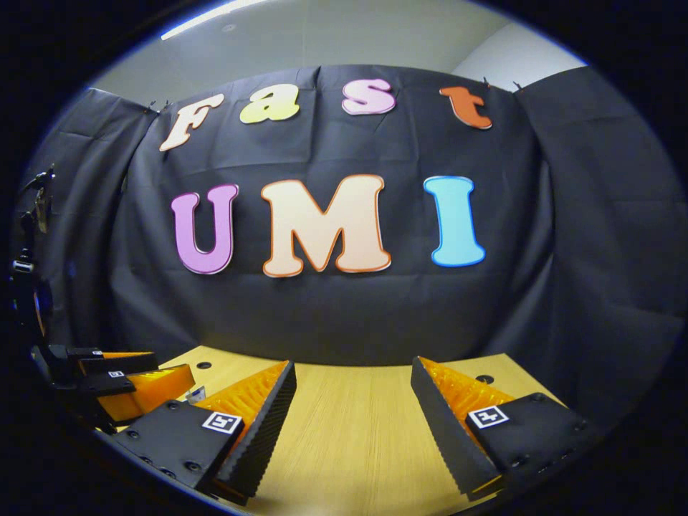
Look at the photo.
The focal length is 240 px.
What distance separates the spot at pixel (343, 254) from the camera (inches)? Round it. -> 24
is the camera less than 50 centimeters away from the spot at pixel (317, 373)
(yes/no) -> No
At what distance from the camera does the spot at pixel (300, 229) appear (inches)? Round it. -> 24
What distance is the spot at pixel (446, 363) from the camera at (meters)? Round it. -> 0.61
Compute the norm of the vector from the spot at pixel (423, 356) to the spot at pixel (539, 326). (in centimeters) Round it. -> 47
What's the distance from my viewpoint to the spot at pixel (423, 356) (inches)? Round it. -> 24
